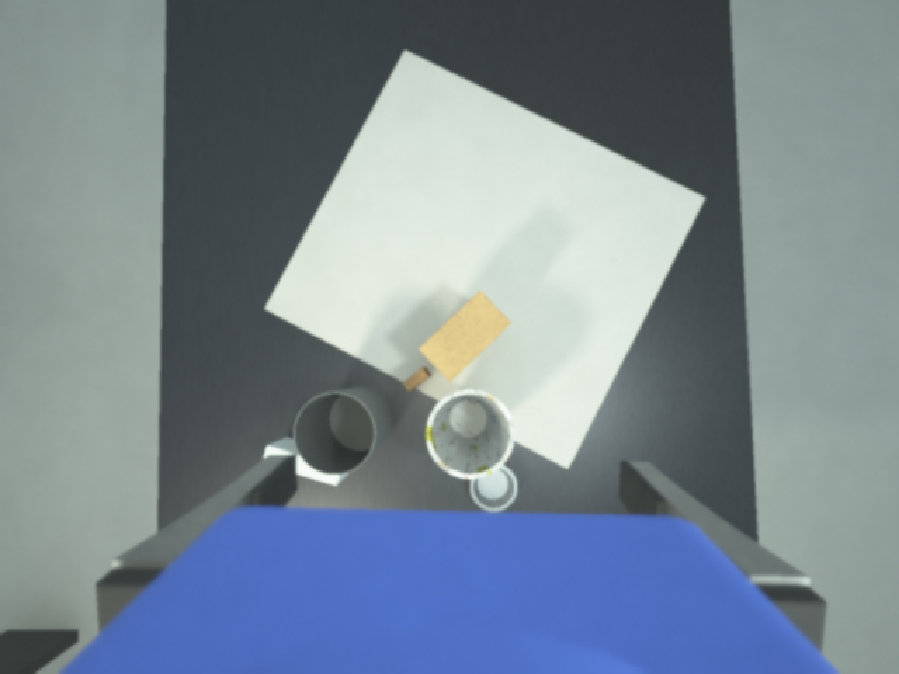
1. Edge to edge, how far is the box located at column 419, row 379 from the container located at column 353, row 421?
4 centimeters
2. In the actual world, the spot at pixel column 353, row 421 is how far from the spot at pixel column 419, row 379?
12 centimeters
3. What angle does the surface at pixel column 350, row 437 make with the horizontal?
1°
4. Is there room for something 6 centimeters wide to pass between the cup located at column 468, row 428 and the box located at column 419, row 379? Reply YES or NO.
NO
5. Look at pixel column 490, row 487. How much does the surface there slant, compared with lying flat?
0°
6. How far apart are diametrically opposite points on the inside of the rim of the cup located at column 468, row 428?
8 centimeters
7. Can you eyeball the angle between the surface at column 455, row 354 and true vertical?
90°
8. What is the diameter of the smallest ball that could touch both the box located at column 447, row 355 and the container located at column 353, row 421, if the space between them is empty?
8 centimeters
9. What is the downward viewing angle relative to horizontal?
87°
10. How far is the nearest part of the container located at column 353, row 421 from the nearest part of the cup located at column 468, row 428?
5 centimeters
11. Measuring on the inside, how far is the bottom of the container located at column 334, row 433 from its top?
13 centimeters
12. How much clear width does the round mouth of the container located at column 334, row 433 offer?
8 centimeters
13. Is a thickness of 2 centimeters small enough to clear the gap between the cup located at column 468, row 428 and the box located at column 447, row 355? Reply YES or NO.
NO
